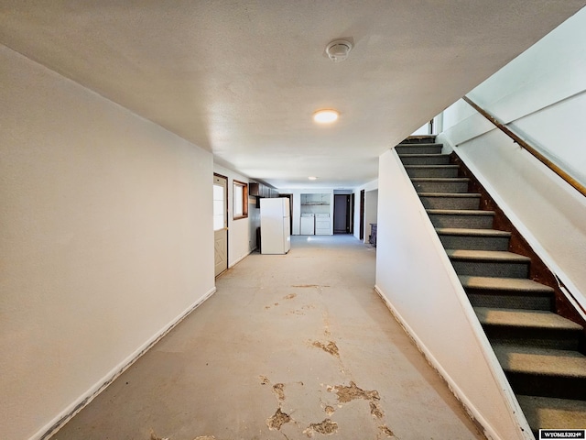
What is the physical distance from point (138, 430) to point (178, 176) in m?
2.10

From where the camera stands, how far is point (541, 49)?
5.96 ft

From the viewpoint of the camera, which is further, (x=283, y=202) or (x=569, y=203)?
(x=283, y=202)

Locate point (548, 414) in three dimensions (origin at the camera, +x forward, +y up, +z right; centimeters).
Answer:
(120, -104, 137)

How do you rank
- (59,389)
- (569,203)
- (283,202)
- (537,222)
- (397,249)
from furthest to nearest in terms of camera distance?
(283,202), (397,249), (537,222), (569,203), (59,389)

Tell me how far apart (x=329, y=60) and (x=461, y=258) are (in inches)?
75.0

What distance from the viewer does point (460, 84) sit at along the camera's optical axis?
1358 millimetres

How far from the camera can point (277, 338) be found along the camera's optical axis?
7.20ft

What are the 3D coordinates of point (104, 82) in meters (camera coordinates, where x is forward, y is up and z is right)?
(1.36, 0.83, -1.14)

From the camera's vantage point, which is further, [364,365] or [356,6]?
[364,365]

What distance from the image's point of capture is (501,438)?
3.80 feet

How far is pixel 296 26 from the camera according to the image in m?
0.92

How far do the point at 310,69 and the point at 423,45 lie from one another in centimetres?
53

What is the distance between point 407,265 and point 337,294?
1.27m

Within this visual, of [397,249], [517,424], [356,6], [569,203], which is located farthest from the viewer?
[397,249]

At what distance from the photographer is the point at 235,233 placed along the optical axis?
5191 millimetres

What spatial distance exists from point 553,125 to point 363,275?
123 inches

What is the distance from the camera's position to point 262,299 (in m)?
3.16

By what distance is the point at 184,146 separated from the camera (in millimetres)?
2570

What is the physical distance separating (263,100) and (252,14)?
0.72 metres

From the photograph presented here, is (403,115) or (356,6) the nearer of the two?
(356,6)

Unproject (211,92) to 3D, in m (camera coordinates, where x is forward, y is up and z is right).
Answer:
(1.46, 0.83, -0.53)

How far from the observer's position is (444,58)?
1114 mm
